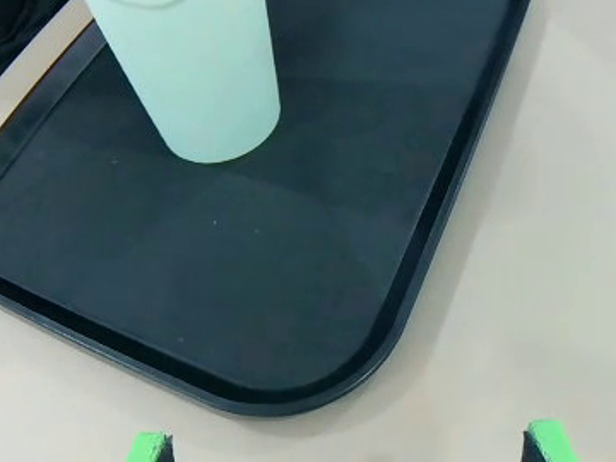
(1) what is distance of the tall pale mint-green tumbler near 173,4 to the camera
Solution: 22.8cm
(2) The spot at 149,38 and the spot at 303,91: which is further from the camera?
Solution: The spot at 303,91
(3) the depth at the spot at 74,5?
Solution: 43.4cm
(4) Which object lies further away from the lens, the spot at 24,240 or the spot at 358,423?
Solution: The spot at 24,240
(5) Compute the depth of the spot at 331,360 in camera coordinates.
Solution: 25.3cm
